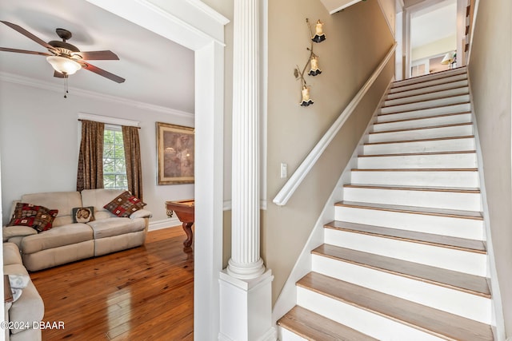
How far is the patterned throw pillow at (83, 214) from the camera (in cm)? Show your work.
Edge pixels: (72, 214), (94, 214)
Physical size ≈ 33.8 cm
Size in the image = 94 − 72 = 22 px
Focal length ≈ 240 px
Depth = focal length × physical size / size in the image = 240 × 33.8 / 22 = 368.7 cm
